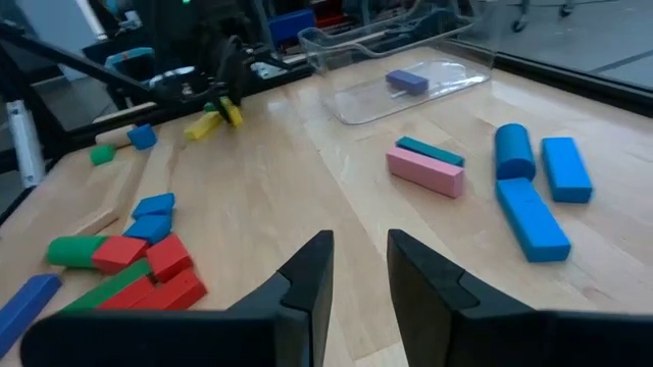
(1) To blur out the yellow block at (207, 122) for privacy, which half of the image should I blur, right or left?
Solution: Left
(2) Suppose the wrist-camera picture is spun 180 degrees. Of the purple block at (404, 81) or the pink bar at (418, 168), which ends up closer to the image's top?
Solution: The pink bar
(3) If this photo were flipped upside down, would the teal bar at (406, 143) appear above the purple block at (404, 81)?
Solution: Yes
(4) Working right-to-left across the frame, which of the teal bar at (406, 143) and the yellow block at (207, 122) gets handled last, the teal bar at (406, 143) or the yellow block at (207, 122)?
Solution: The yellow block
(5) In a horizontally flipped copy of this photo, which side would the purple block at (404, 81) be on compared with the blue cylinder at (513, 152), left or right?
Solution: Right
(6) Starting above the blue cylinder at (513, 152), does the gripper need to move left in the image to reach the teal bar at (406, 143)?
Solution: Yes
